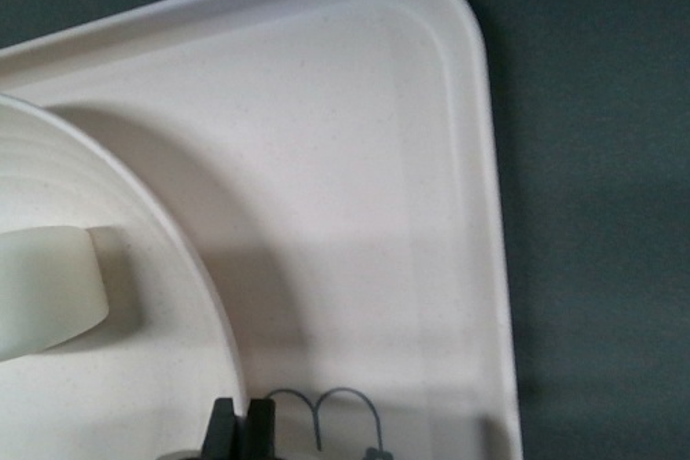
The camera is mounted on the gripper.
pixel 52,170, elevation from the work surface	1.5 cm
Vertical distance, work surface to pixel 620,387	0.0 cm
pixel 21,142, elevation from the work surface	2.1 cm
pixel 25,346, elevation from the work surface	4.4 cm
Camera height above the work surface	15.9 cm
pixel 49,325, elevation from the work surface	3.9 cm
